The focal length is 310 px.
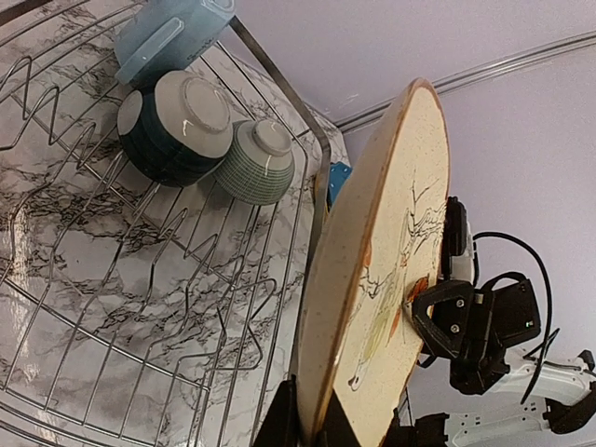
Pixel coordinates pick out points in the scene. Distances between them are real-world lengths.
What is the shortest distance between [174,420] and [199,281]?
0.14 metres

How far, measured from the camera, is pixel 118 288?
229 millimetres

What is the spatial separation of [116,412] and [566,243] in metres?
0.84

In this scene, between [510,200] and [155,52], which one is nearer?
[155,52]

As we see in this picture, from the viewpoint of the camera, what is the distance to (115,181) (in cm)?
25.0

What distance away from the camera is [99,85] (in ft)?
0.82

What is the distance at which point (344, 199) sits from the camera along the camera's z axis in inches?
3.23

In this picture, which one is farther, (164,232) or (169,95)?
(164,232)

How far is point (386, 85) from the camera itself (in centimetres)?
69.4

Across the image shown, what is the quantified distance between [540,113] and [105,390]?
0.93 meters

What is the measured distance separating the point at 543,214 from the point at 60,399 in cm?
85.8

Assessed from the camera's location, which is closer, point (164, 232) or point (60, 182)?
point (60, 182)

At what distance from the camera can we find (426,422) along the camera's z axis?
499mm

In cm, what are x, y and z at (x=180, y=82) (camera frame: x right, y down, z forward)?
(-10.4, -12.4, 23.1)

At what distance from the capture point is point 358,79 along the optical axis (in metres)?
0.66

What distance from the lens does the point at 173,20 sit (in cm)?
20.8

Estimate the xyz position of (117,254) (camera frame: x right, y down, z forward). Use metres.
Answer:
(-0.159, 0.021, 0.237)

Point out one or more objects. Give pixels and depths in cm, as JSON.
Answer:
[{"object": "pale blue mug", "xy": [172, 32], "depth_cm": 21.2}, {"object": "ribbed grey-green bowl", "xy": [255, 167], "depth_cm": 31.9}, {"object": "dark teal bowl", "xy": [172, 126], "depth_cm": 22.3}]
